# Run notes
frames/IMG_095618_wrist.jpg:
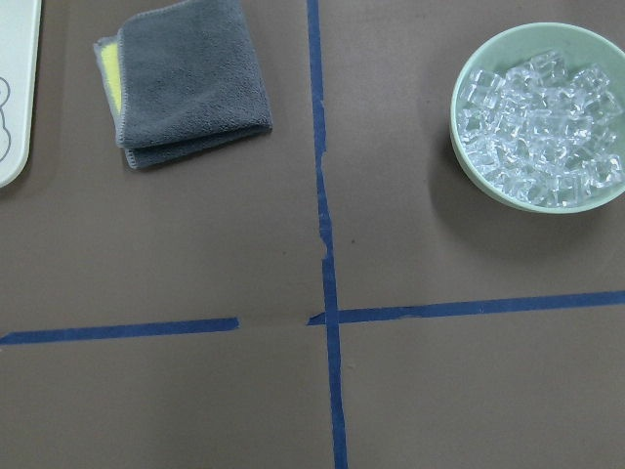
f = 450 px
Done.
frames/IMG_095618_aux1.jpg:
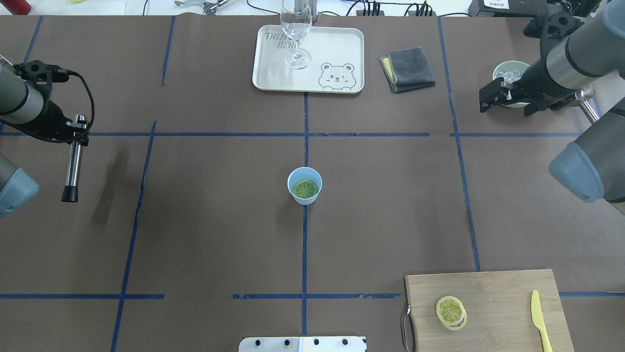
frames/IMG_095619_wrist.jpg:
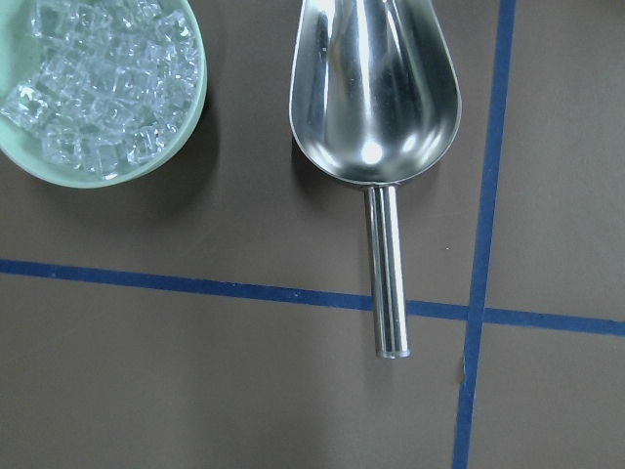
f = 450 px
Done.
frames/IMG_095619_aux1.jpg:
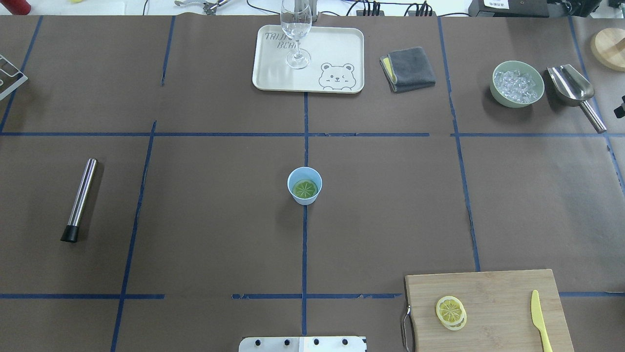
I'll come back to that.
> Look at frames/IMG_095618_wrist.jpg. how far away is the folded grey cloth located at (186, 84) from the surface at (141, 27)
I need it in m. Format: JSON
{"answer_m": 0.070}
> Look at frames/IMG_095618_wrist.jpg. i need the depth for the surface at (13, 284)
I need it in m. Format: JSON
{"answer_m": 0.364}
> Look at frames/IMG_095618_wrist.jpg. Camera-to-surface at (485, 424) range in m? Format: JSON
{"answer_m": 0.330}
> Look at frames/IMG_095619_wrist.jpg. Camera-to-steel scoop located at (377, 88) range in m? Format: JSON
{"answer_m": 0.272}
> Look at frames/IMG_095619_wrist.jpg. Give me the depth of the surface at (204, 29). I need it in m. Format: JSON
{"answer_m": 0.302}
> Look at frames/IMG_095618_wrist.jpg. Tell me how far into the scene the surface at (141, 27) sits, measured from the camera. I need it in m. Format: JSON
{"answer_m": 0.382}
